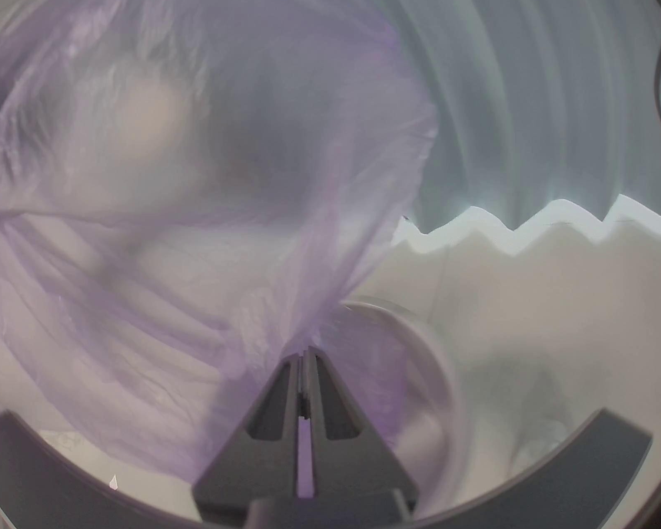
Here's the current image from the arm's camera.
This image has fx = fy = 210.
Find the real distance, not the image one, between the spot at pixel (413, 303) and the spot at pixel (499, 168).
That's roughly 0.312m.
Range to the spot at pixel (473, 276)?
It's roughly 0.406m from the lens.
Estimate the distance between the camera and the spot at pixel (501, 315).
That's 0.320m.
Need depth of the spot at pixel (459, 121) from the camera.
Its depth is about 0.348m.
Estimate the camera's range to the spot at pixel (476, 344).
About 0.312m from the camera.
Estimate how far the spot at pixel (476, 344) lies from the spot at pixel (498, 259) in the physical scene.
I get 0.195m.
